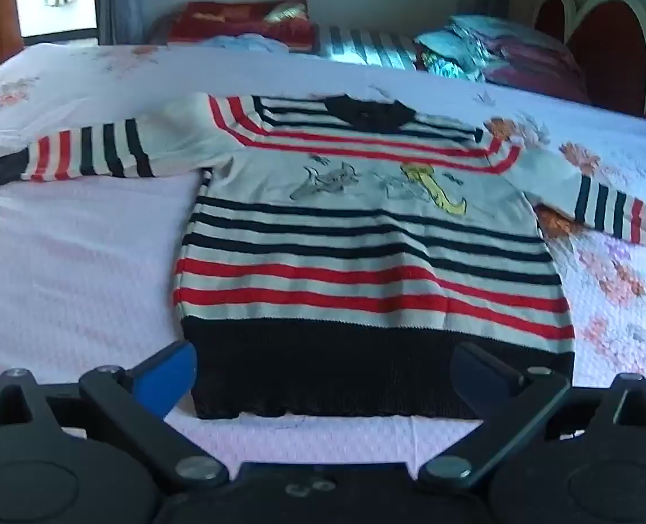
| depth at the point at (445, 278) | 43.7 centimeters |
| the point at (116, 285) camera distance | 38.5 centimeters |
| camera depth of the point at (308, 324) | 38.0 centimeters |
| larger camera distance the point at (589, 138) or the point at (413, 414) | the point at (589, 138) |
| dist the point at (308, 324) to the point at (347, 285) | 6.3 centimeters |
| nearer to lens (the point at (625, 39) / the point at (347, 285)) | the point at (347, 285) |
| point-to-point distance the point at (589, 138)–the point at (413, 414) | 75.0 centimeters |
